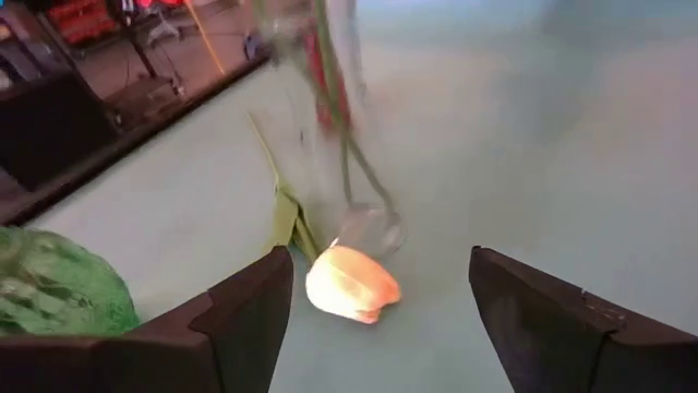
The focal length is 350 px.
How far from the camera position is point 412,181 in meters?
0.263

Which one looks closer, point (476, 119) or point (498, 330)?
point (498, 330)

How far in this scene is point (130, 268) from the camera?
0.258 metres

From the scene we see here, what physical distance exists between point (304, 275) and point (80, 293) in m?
0.116

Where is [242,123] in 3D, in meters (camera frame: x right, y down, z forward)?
(-0.121, -0.084, 0.389)

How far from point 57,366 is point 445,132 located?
0.296 m

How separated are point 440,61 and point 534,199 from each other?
0.236 m

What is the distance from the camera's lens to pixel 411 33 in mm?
481

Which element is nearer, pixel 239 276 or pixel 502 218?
pixel 239 276

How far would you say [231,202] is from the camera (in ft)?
0.951

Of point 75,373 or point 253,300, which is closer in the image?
point 75,373

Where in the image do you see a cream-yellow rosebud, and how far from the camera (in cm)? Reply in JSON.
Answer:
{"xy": [351, 285], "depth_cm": 17.8}

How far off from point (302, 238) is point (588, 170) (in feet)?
0.642

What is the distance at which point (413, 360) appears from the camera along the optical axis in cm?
16.9

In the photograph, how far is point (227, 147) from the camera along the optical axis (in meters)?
0.359

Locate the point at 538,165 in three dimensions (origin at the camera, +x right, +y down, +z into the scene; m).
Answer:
(0.131, -0.024, 0.248)

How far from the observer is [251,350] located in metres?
0.073

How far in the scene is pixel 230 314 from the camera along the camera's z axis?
0.212 feet
